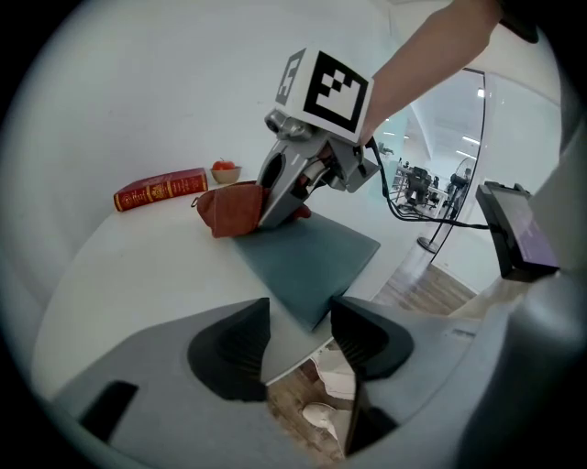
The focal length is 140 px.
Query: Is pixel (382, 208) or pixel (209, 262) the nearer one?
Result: pixel (209, 262)
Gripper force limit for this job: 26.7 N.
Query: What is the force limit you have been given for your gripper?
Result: The gripper force limit is 26.7 N.
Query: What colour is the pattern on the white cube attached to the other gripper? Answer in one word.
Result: Black
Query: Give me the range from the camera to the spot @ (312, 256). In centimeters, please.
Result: about 13.3 centimeters
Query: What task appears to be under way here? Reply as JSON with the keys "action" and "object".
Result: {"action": "gripping with a hand-held gripper", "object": "reddish-brown pouch"}
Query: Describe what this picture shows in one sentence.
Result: A person's arm works a grey gripper topped with a marker cube to hold a reddish-brown pouch over a dark flat item on a white table, with a red book and a small bowl behind it.
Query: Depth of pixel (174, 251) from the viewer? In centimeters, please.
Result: about 14.9 centimeters
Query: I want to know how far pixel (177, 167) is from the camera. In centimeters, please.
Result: about 38.9 centimeters
